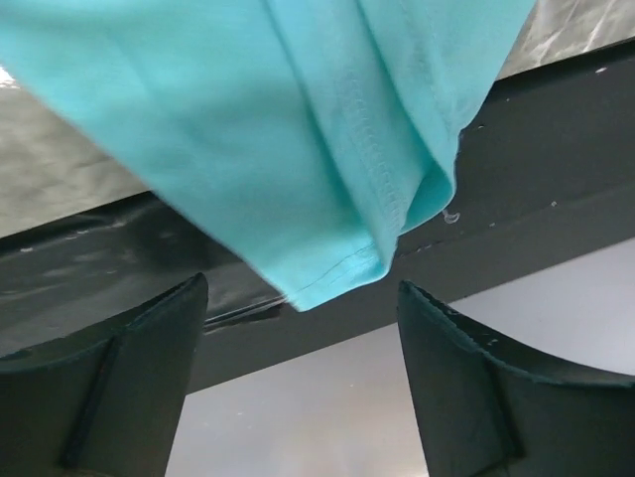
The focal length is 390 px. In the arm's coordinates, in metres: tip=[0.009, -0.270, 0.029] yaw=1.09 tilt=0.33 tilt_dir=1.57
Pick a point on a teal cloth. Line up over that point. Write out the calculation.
Teal cloth: pixel (296, 124)
Spot straight below the gripper: (294, 269)
Gap right in the picture ≈ 0.005 m
Gap up in the picture ≈ 0.058 m
Picture right, in the arm's axes = (cos(yaw), sin(yaw)) = (cos(1.09), sin(1.09)) = (0.462, 0.887)
Picture up, in the arm's axes = (-sin(yaw), cos(yaw)) = (-0.887, 0.462)
Move = gap right × picture right + gap up × picture up = 0.005 × (0.462, 0.887) + 0.058 × (-0.887, 0.462) = (-0.049, 0.031) m
Target = tip + move = (0.009, -0.270) + (-0.049, 0.031) = (-0.040, -0.239) m
Length of the move = √((-0.049)² + 0.031²) = 0.058 m
Lined up before moving (within 0.02 m)? 0.058 ≥ 0.02, so no
